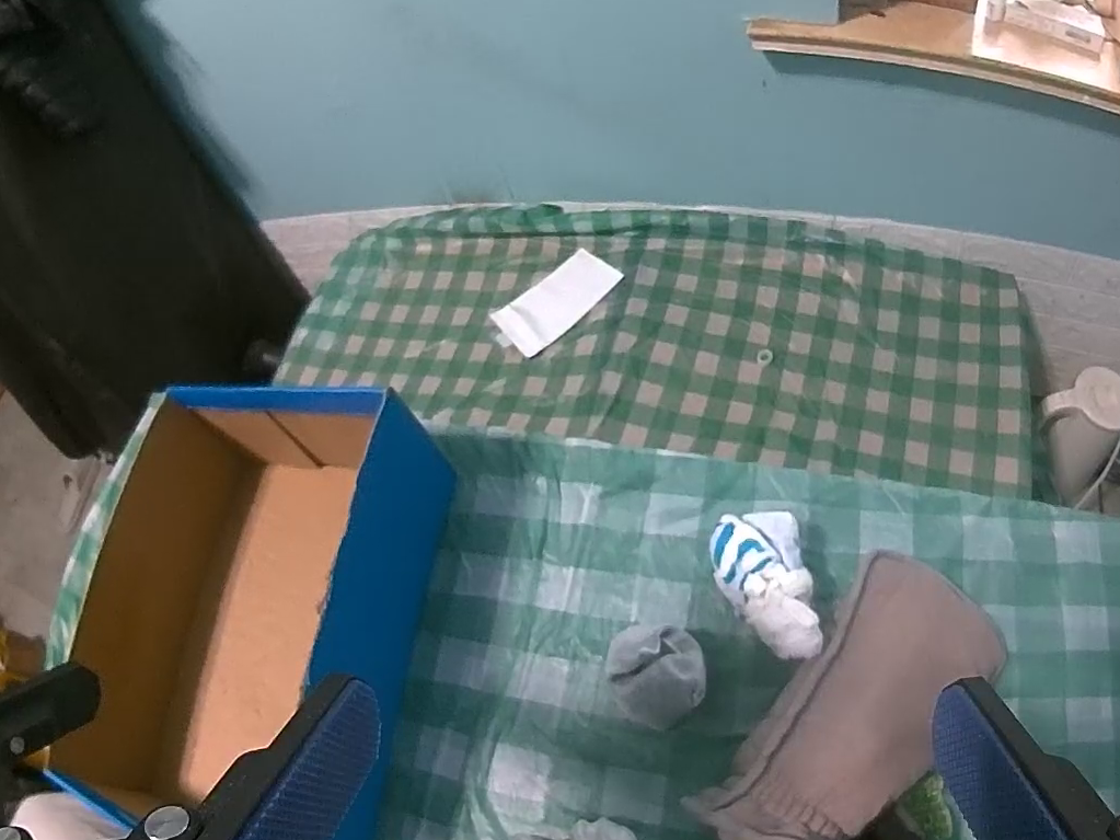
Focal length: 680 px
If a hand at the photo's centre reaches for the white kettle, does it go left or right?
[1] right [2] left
[1]
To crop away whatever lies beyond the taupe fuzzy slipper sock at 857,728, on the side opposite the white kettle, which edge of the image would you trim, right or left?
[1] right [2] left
[2]
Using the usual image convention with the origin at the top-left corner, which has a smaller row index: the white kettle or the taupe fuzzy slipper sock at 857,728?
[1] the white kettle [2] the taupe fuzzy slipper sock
[1]
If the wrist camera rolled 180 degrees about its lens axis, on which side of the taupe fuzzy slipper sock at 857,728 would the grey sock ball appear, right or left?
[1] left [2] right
[2]
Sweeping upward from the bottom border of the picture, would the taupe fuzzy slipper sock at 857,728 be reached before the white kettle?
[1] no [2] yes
[2]
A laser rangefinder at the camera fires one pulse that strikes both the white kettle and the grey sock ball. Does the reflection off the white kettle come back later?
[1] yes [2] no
[1]
